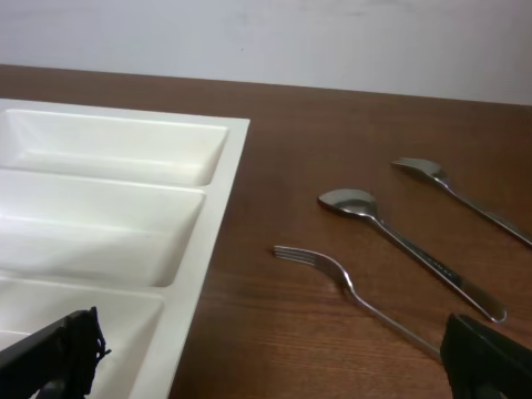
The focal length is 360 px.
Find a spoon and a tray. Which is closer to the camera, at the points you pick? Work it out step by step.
Spoon: pixel (346, 201), depth: about 35.6 cm
Tray: pixel (73, 195), depth: about 30.9 cm
Depths: 30.9 < 35.6
Answer: tray
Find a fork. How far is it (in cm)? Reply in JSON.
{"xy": [422, 167], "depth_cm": 40.3}
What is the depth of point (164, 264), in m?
0.298
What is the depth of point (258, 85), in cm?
58.8
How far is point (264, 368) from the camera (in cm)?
23.7
